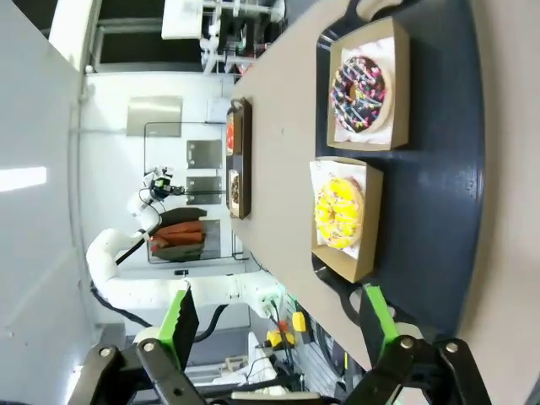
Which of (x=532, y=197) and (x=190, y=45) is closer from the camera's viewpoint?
(x=532, y=197)

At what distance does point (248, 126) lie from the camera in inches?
35.11

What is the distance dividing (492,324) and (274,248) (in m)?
0.57

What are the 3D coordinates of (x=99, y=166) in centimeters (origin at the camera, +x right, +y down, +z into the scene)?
(-235.5, -59.7, 373.3)

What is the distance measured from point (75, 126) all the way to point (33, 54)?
5.040 ft

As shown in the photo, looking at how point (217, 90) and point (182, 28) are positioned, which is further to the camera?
point (217, 90)

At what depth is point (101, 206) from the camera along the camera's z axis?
3.79m

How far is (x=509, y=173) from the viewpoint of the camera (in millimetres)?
192

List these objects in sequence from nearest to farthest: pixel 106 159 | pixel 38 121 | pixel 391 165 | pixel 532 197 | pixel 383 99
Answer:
pixel 532 197
pixel 383 99
pixel 391 165
pixel 38 121
pixel 106 159

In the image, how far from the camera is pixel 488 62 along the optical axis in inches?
7.60

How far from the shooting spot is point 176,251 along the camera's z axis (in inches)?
159.74

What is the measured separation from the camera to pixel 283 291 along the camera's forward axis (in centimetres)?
107.8

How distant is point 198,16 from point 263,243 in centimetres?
283.7

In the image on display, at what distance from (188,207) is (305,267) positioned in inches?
150.29

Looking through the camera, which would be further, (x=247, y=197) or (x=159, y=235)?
(x=159, y=235)

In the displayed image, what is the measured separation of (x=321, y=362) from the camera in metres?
0.81

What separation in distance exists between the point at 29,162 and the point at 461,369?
10.635 feet

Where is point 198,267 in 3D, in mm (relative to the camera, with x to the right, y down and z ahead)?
(-1065, 839, 4366)

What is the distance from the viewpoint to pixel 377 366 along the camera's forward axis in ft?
0.27

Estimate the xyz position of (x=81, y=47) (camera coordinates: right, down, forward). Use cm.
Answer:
(-247.7, -212.1, 304.9)

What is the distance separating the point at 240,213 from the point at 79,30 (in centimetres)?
394.5

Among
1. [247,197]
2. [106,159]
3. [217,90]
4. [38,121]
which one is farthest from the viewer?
[217,90]

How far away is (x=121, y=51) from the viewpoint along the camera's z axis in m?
3.69
